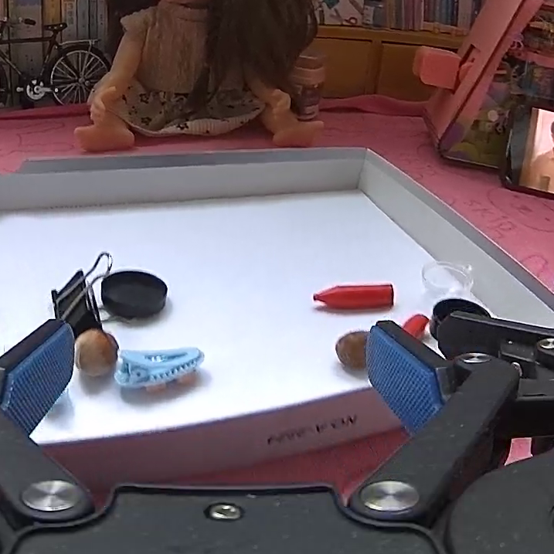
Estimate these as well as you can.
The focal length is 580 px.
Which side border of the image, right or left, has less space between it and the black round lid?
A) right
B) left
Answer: B) left
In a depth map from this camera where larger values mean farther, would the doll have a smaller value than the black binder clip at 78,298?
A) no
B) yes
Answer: A) no
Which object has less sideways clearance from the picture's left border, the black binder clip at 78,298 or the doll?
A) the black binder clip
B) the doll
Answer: A) the black binder clip
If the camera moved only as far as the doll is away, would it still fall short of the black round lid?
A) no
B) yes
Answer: A) no
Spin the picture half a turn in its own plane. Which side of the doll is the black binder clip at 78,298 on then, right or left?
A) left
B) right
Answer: B) right
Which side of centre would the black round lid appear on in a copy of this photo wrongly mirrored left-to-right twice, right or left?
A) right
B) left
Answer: B) left
